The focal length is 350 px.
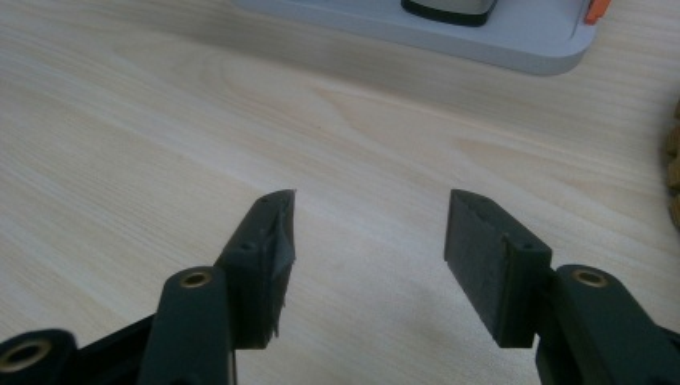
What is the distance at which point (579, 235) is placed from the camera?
14.5 cm

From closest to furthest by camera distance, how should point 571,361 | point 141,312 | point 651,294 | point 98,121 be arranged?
1. point 571,361
2. point 651,294
3. point 141,312
4. point 98,121

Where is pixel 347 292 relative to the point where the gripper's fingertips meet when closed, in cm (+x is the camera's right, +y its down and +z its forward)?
(-0.5, 3.5, 3.4)

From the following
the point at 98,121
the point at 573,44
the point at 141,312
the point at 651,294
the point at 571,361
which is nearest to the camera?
the point at 571,361

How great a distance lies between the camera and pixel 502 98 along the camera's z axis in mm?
181

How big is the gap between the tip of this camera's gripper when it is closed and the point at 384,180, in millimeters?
58

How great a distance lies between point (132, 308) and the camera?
154mm

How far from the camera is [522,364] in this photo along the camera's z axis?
0.126 meters

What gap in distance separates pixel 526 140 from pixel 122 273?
203mm

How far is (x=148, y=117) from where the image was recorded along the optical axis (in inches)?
8.20

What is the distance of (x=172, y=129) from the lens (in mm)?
202

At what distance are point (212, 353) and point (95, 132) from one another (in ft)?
0.701

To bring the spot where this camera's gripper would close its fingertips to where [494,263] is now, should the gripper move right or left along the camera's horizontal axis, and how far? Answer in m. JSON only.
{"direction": "right", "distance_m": 0.026}

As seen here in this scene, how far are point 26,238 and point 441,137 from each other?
220mm

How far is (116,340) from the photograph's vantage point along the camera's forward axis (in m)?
0.060

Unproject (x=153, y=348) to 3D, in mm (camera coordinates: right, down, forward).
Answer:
(-27, 22, 49)

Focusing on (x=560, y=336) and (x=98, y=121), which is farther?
(x=98, y=121)

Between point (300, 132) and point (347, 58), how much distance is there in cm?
5.8

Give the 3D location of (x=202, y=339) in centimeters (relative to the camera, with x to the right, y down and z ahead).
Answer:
(-2.0, 2.2, 5.1)

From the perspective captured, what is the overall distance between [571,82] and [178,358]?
0.692 feet

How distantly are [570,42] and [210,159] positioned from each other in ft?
0.645

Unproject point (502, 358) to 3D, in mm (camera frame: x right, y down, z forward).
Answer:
(60, 61, 128)

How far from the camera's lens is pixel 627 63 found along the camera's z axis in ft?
0.595

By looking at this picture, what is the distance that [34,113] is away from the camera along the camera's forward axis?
0.224 meters

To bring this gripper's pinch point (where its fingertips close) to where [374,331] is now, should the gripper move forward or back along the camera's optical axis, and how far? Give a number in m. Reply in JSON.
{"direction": "forward", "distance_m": 0.025}

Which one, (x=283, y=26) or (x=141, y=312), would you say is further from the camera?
(x=283, y=26)

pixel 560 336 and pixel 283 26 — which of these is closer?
pixel 560 336
